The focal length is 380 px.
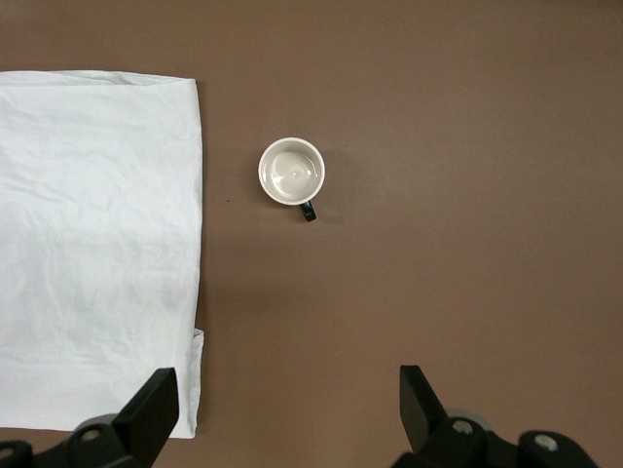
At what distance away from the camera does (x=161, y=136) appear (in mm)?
599

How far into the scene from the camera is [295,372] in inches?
25.26

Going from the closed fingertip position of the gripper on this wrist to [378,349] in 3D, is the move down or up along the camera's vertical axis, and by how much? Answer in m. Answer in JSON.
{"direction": "down", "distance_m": 0.133}

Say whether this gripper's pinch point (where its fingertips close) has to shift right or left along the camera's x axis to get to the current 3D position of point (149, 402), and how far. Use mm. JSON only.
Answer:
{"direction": "left", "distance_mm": 44}

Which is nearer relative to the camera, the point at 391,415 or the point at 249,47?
the point at 249,47

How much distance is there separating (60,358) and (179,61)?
0.525m

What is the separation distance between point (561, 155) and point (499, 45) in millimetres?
203

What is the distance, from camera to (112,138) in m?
0.600

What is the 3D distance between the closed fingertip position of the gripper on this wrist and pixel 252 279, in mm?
474

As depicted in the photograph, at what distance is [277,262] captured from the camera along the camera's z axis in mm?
626

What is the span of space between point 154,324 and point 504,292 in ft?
1.920

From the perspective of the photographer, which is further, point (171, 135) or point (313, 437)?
point (313, 437)

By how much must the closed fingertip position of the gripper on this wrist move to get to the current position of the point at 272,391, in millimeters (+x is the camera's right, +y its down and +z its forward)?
(-61, 208, 481)

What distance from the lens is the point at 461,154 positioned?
23.93 inches

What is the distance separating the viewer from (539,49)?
59.2 cm

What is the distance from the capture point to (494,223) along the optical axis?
0.617 meters

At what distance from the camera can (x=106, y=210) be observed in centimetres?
61.4

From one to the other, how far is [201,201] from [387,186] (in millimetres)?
306

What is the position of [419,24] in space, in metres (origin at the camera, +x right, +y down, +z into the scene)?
(0.166, -0.333, 0.590)

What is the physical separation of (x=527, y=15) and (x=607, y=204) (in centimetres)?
33.1

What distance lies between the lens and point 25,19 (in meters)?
0.591

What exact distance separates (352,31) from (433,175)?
0.262m

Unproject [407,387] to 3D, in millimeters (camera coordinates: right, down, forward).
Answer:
(33, 54, 134)

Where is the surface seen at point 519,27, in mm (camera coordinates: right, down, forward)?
(325, -328, 590)

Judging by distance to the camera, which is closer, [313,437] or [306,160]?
[306,160]
